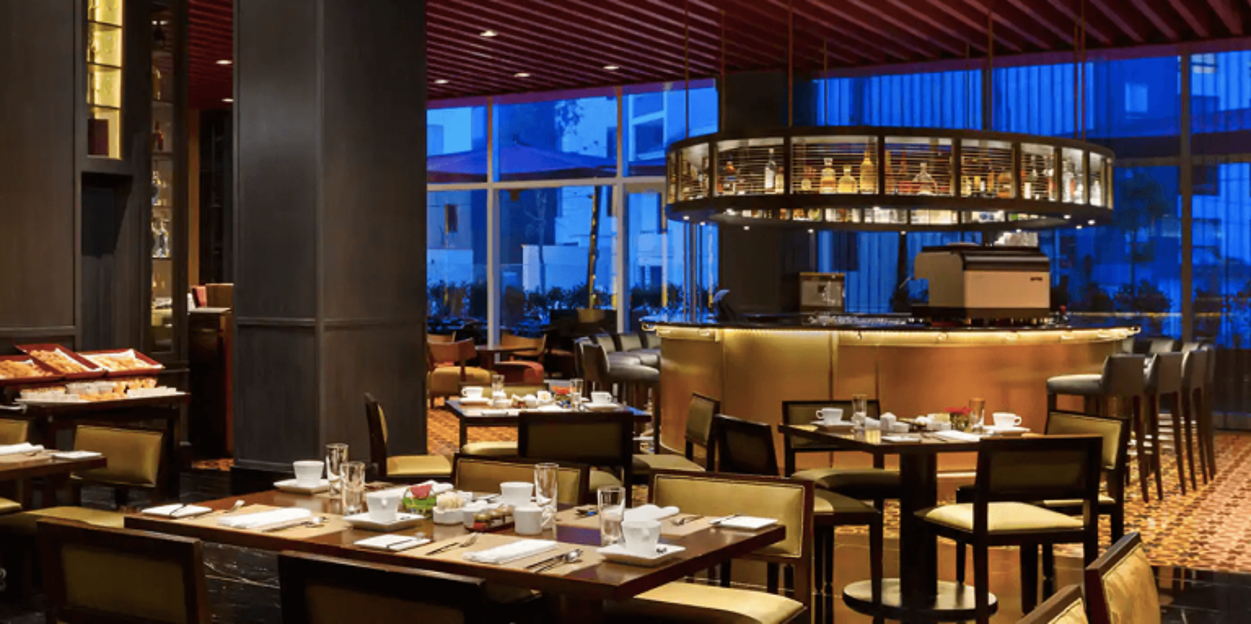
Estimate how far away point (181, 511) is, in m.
3.789
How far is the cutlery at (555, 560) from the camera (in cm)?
313.5
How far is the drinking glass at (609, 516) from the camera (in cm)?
330.8
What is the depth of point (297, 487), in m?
4.148
